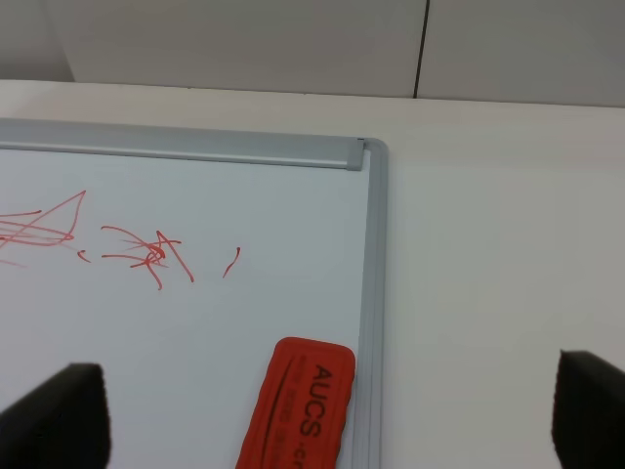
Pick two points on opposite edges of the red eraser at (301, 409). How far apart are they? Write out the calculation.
True size ≈ 5.8 cm
Edges: (257, 400), (344, 419)
Size in the image = √((344 − 257)² + (419 − 400)²) = 89 px
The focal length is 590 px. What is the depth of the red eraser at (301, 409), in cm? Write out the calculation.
Depth = focal length × true size ÷ size in the image = 590 × 5.8 ÷ 89 = 38.4 cm
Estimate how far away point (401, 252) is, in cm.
50.4
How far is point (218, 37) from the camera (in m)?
0.67
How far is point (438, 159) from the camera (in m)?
0.59
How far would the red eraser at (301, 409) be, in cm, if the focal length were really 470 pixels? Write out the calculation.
Depth = focal length × true size ÷ size in the image = 470 × 5.8 ÷ 89 = 30.6 cm
